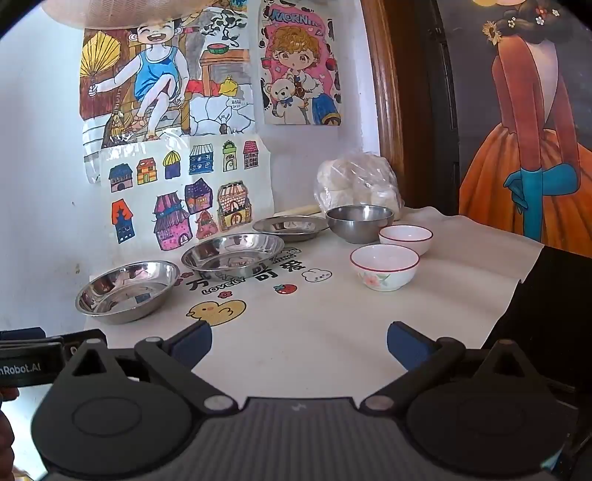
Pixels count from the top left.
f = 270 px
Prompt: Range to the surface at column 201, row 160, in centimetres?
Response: Roughly 49.5 centimetres from the viewpoint.

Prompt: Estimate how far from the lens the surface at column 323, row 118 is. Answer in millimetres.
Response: The depth is 650 millimetres.

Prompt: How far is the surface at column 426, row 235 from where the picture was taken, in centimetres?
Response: It's roughly 39.6 centimetres from the lens.

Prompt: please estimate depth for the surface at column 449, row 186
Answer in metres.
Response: That's 0.788 metres.

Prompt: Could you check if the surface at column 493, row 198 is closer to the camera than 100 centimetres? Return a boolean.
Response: true

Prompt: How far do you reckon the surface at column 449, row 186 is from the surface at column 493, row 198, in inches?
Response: Just about 6.3 inches.

